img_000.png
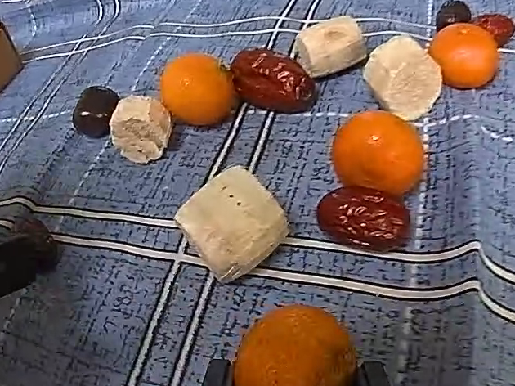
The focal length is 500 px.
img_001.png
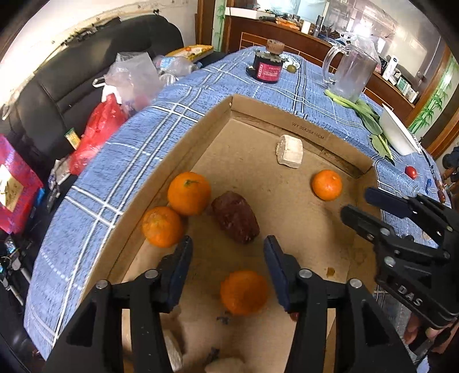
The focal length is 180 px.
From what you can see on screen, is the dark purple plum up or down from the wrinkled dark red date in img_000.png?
up

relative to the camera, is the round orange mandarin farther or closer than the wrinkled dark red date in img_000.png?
closer

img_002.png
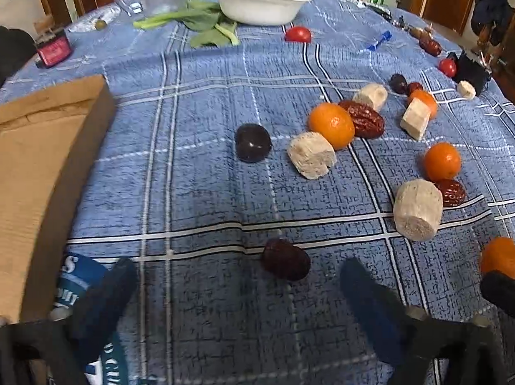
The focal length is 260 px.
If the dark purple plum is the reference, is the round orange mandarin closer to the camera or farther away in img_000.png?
closer

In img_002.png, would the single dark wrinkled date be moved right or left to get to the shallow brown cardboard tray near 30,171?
left

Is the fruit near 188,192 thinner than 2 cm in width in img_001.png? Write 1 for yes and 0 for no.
0

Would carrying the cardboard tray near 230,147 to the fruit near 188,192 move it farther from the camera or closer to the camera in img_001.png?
closer

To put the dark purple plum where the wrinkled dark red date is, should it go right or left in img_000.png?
right

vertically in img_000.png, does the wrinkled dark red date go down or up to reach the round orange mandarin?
down

